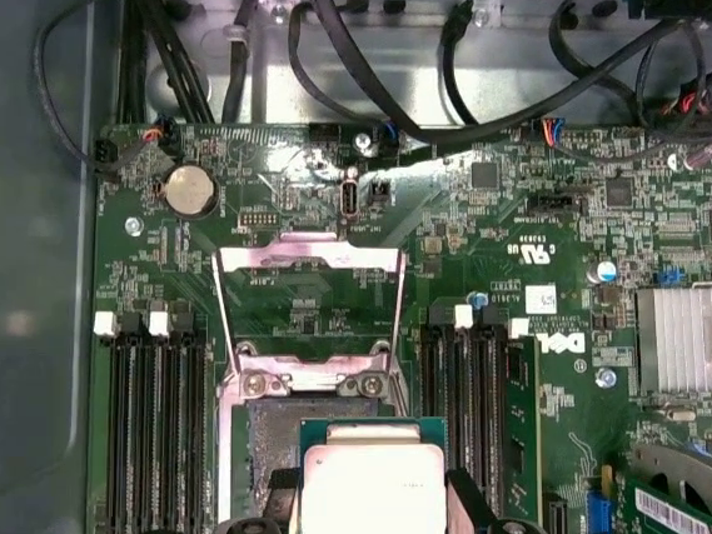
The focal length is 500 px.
Q1. What depth does the camera see the surface at x=474, y=384 at? Answer in inches.
A1. 7.8in

Q2. Of the surface at x=133, y=24 and the surface at x=369, y=500, is the latter farther from the camera? Reply YES or NO.
A2. NO

Q3. What's the z-distance of the surface at x=453, y=100 from the camera? Answer in inches.
A3. 8.6in

Q4. What's the distance to the surface at x=411, y=337 from the camera position? Answer in inches.
A4. 8.0in

Q5. What is the Euclidean distance between the surface at x=133, y=24 and the surface at x=453, y=100? Answer in inches.
A5. 5.9in

Q6. What's the z-distance of the surface at x=174, y=6 from the camera? Answer in inches.
A6. 8.9in

Q7. Guess how far the surface at x=564, y=298 is from the lens. Answer in inches.
A7. 8.2in

